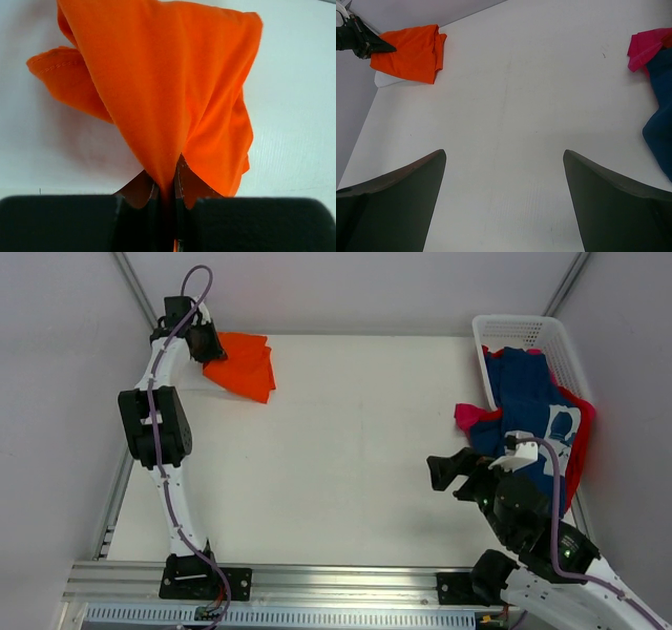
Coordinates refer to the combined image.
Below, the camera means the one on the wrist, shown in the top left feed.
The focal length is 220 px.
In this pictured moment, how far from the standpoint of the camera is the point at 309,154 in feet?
1.02

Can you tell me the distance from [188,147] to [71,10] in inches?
4.55

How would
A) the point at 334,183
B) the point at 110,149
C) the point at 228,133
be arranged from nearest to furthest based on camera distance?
the point at 228,133 → the point at 110,149 → the point at 334,183

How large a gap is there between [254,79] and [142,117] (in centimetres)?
21.4

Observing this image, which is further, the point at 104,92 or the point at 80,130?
the point at 80,130

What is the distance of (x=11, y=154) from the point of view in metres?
0.20

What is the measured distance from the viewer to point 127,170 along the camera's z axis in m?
0.23

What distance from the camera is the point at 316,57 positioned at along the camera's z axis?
0.966 ft

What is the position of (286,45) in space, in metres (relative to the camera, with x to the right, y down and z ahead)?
(0.153, -0.104, 0.280)

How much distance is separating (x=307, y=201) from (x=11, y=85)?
0.23 metres

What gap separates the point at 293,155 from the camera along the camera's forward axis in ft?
1.00

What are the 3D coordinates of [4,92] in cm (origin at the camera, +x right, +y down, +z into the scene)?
(-14.2, -2.9, 19.0)

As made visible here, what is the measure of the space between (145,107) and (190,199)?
0.172ft

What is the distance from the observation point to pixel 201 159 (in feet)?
0.57

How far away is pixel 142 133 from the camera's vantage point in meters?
0.10

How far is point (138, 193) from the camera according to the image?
77mm

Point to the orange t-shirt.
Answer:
(164,78)

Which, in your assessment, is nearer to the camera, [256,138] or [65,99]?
[65,99]
